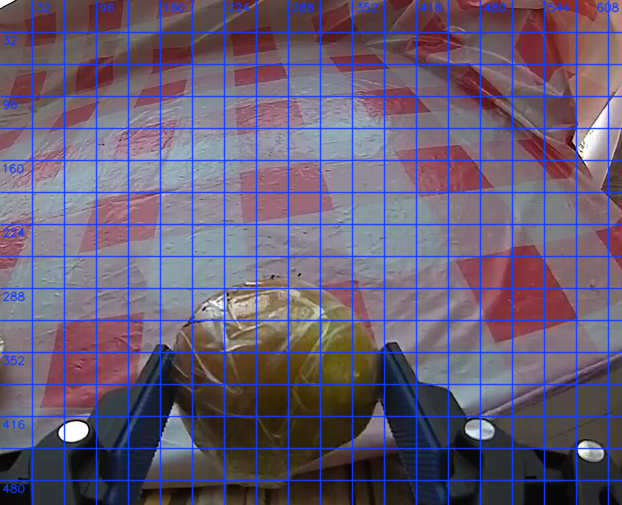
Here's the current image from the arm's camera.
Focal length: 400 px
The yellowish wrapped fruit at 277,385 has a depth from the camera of 3.7 inches.
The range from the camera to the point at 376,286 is 8.1 inches.
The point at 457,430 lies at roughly 3.0 inches from the camera.
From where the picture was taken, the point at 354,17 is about 17.9 inches away.
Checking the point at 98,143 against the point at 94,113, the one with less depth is the point at 98,143.
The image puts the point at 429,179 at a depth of 10.4 inches.
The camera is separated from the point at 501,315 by 7.4 inches.
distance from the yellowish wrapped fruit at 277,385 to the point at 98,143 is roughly 13.5 inches
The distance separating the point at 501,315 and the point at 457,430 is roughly 5.0 inches.
